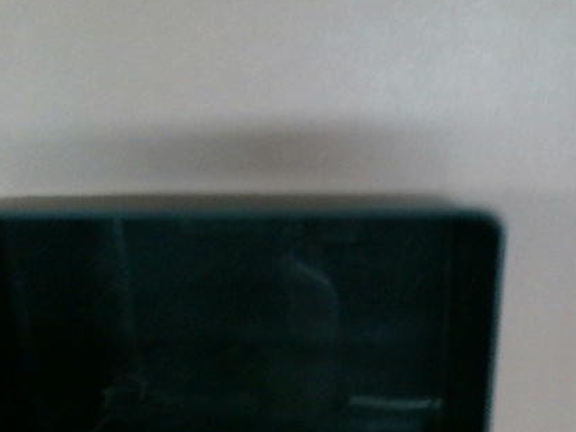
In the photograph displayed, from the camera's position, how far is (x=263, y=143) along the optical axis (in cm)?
35.5

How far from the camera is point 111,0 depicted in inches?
13.78

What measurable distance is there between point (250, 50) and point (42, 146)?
15.0cm

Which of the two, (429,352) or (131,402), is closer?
(429,352)

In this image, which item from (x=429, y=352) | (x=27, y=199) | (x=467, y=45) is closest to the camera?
(x=467, y=45)

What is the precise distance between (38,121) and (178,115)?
0.299 ft

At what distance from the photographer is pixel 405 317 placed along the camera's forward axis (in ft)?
1.150

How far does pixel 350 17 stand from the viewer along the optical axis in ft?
1.093

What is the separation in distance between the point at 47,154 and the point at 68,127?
24 millimetres

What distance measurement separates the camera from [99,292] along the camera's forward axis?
14.62 inches

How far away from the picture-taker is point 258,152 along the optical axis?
35.7cm

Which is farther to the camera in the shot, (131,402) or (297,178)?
(131,402)

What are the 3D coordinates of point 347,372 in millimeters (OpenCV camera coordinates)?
(41, 109, 363)

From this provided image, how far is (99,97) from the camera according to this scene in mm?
363

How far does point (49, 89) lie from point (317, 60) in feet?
0.560

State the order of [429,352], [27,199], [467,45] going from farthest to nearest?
[27,199]
[429,352]
[467,45]

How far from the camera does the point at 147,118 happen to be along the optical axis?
14.23 inches

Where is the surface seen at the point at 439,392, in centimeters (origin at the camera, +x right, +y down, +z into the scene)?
(10.5, 12.3, 35.7)

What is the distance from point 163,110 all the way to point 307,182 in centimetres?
10.2

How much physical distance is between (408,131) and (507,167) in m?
0.069

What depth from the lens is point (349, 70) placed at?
0.339 metres

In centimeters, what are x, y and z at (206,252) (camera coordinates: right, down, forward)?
(-5.2, 2.4, 35.9)
